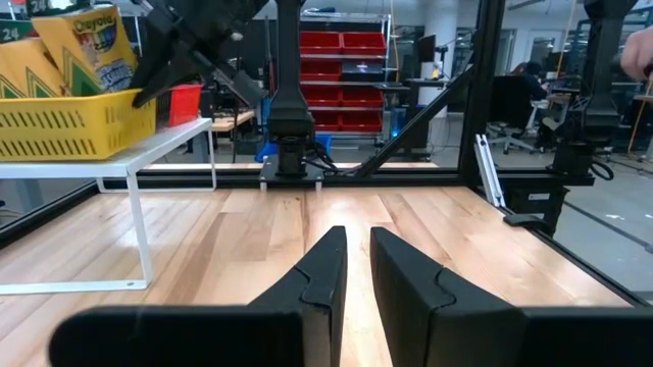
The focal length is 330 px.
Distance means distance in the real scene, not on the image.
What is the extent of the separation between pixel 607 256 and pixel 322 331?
2587 millimetres

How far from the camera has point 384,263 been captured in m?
0.085

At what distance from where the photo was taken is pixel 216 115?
6.832 ft

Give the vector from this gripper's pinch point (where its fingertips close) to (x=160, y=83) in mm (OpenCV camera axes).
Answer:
(-176, -121, 213)

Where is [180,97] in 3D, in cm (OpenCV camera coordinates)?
(-22.7, -13.6, 50.0)

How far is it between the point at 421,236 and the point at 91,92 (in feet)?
1.398

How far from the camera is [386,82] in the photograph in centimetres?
366.5

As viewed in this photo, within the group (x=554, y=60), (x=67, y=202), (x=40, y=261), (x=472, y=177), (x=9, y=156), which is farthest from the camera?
(x=554, y=60)

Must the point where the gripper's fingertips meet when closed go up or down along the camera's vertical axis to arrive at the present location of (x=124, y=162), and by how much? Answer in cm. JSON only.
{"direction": "up", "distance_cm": 4.2}

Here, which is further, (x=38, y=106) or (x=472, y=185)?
(x=472, y=185)

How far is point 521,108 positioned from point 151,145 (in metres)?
3.935

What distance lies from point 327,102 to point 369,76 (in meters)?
0.550

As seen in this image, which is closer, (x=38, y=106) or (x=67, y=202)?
(x=38, y=106)

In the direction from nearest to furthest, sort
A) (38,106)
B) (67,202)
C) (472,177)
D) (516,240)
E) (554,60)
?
1. (38,106)
2. (516,240)
3. (67,202)
4. (472,177)
5. (554,60)

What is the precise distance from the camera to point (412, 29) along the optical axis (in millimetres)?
3776

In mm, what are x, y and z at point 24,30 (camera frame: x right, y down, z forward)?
(-277, -143, 299)

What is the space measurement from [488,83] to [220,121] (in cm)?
162.6

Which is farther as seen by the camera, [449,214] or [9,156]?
[449,214]

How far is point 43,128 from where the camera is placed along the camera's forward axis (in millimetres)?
293

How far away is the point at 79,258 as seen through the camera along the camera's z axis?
40.3 cm

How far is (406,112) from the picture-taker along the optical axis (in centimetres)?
356.7

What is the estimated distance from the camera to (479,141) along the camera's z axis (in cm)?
64.3

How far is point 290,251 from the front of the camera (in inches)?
16.88

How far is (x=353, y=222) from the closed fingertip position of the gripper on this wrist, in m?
0.406

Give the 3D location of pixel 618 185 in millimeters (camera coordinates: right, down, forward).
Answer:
(2858, -15, 3225)

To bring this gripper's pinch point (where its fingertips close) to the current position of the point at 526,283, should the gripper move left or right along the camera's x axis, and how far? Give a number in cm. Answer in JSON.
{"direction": "right", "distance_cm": 21.2}

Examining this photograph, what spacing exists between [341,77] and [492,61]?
3.185 metres
